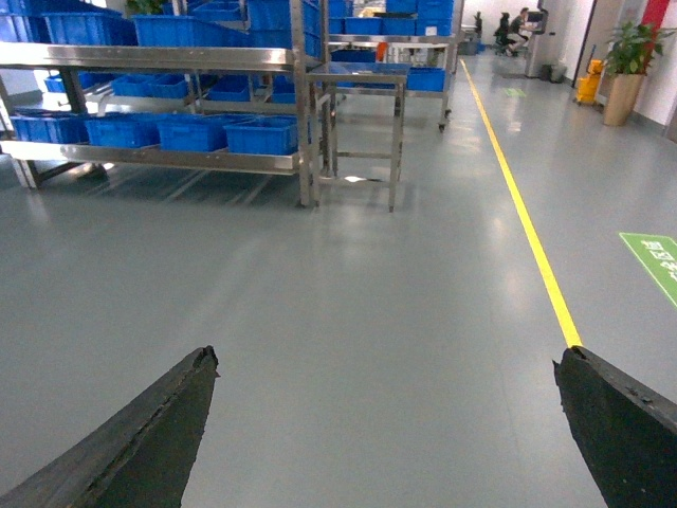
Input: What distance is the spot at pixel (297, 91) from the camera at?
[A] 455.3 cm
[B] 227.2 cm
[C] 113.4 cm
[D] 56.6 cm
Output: B
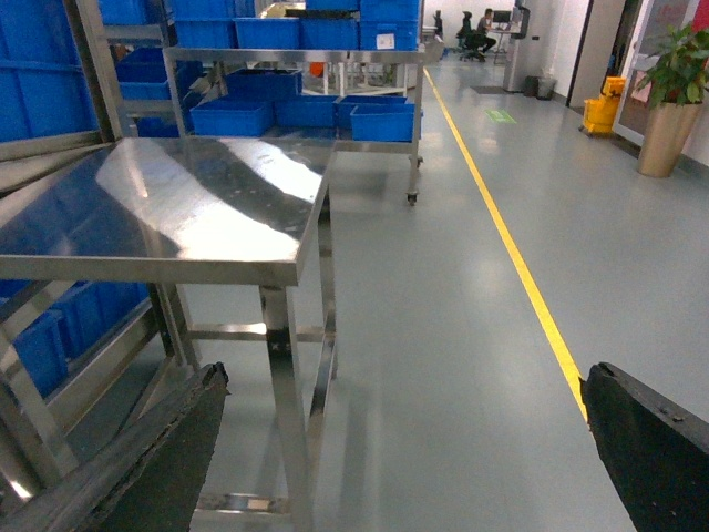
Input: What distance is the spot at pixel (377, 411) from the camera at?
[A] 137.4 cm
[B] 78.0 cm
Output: A
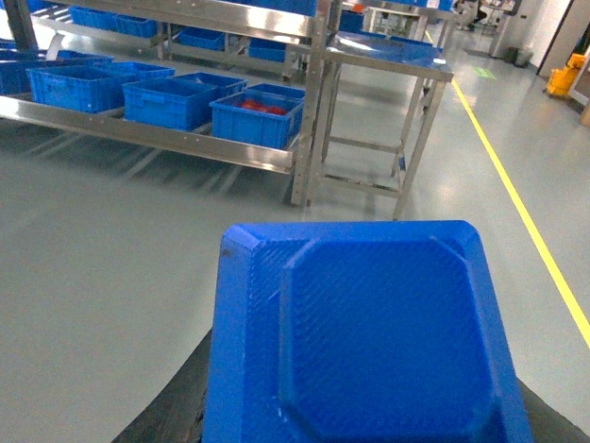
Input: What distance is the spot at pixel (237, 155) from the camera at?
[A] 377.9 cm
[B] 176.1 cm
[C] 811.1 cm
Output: B
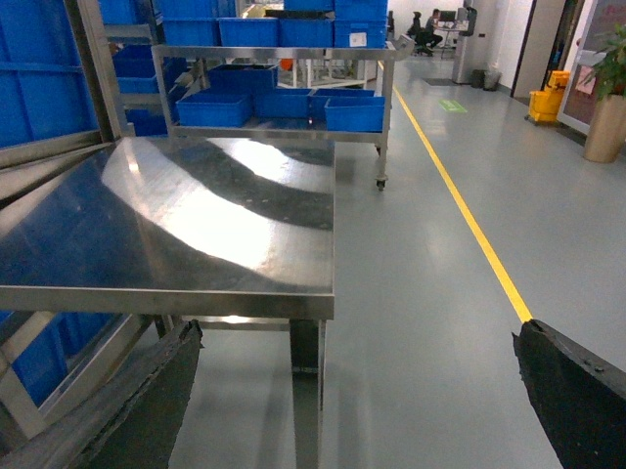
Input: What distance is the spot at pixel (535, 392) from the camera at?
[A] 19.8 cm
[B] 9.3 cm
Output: B
